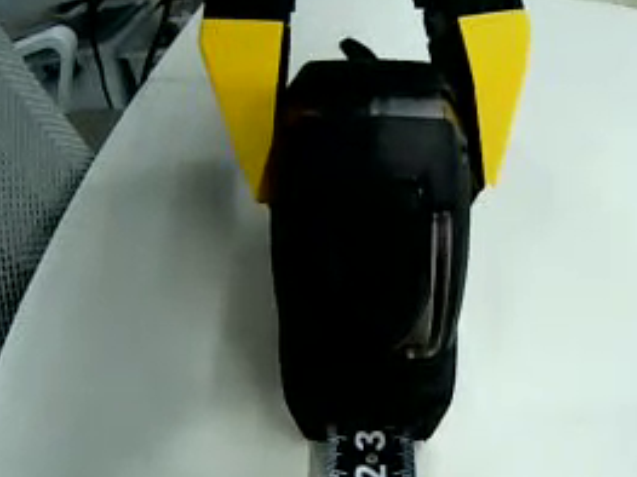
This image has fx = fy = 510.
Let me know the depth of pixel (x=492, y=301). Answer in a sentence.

The camera is separated from pixel (x=492, y=301) by 0.171 metres.

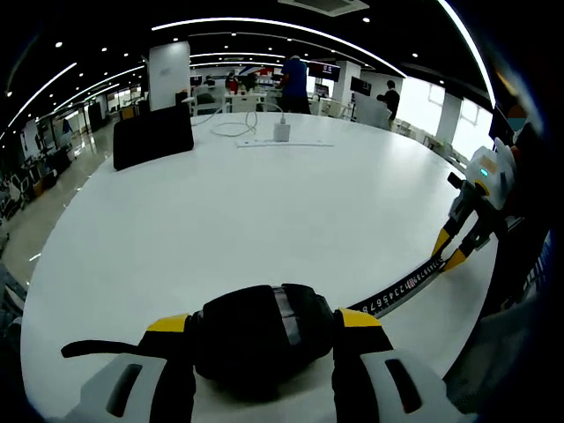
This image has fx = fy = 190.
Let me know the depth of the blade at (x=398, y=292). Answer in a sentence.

The camera is separated from the blade at (x=398, y=292) by 0.159 metres.

